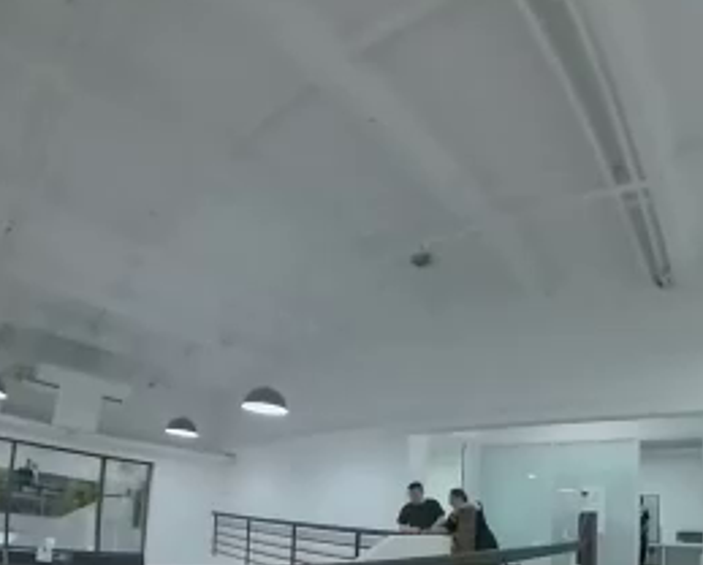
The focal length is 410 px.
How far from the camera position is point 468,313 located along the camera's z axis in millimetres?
4520

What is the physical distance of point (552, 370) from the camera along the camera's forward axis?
3490 millimetres

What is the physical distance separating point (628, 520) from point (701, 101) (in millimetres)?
4532

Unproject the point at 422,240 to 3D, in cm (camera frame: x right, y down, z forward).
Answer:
(60.7, -38.8, 392.7)

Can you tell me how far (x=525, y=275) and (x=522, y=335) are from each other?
62.2cm

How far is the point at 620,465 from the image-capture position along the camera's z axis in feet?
12.930

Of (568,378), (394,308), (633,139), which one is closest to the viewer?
(633,139)

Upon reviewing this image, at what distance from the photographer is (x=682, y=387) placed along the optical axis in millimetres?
2512

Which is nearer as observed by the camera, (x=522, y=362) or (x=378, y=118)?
(x=378, y=118)

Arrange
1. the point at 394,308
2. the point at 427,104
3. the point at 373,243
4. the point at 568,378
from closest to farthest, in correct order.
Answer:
1. the point at 427,104
2. the point at 568,378
3. the point at 373,243
4. the point at 394,308

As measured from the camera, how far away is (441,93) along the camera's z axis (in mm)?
2643

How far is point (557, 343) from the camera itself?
3.576m

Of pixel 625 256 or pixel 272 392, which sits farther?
pixel 272 392

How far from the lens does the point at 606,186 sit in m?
2.697

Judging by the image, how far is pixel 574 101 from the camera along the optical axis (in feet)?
7.089

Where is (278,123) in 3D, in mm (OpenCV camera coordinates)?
(-538, -1088, 3212)

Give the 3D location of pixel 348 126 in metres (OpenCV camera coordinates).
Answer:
(-0.062, -1.044, 3.077)

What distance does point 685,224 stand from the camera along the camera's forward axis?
8.365 ft

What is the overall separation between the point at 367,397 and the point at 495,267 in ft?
7.591

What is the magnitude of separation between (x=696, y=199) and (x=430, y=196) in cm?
200.0

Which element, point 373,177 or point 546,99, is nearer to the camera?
point 546,99

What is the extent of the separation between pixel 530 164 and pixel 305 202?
73.37 inches

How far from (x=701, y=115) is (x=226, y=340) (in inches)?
249.60
